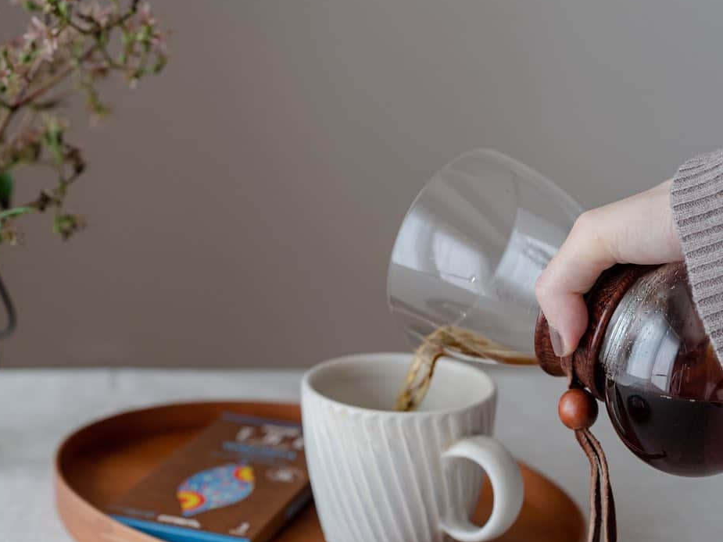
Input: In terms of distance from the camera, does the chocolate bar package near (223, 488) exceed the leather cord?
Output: yep
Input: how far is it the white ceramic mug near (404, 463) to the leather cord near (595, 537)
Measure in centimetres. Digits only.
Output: 10.0
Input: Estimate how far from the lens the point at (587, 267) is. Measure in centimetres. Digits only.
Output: 64.0
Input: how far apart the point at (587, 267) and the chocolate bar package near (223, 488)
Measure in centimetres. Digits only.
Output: 26.4
